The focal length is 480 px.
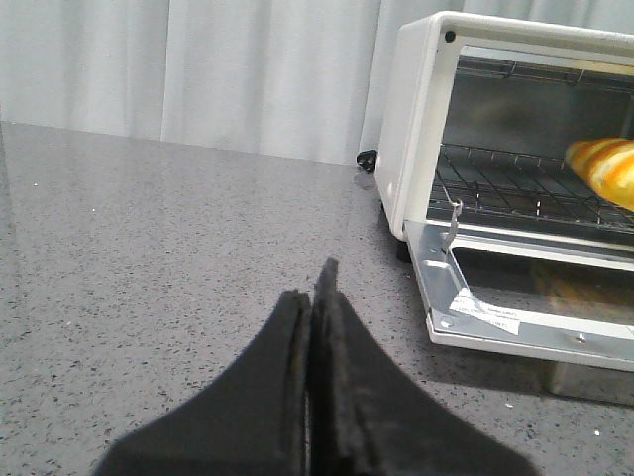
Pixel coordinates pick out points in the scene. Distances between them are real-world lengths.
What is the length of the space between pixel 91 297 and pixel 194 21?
52.1 centimetres

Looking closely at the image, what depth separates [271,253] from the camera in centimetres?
41.6

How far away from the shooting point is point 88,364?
0.254 m

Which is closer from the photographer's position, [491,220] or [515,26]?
[515,26]

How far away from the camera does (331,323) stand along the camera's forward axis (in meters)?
0.101

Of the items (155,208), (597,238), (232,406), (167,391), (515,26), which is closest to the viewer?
(232,406)

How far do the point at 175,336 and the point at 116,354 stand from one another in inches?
1.34

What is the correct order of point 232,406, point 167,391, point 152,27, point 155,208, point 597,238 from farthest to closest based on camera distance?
point 152,27
point 155,208
point 597,238
point 167,391
point 232,406

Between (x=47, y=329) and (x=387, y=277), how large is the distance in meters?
0.243

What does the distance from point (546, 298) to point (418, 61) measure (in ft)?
0.698

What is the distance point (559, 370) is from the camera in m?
0.270

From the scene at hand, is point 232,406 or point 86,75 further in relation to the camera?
point 86,75

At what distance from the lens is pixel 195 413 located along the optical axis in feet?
0.216

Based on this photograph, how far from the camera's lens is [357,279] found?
0.387 metres

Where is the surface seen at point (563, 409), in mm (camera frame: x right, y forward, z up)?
(133, 266, -105)

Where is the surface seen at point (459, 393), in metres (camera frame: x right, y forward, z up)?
(0.077, 0.268, -0.097)

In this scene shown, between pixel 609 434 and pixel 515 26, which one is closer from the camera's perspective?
pixel 609 434

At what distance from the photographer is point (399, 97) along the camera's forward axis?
0.463 metres

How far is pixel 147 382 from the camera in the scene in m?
0.247

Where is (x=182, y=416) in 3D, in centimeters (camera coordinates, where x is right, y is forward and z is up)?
(-1.8, 6.4, -2.6)

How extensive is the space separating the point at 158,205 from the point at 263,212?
107 mm

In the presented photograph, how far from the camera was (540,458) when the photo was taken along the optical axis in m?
0.230

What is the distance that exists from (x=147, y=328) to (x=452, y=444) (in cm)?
26.1
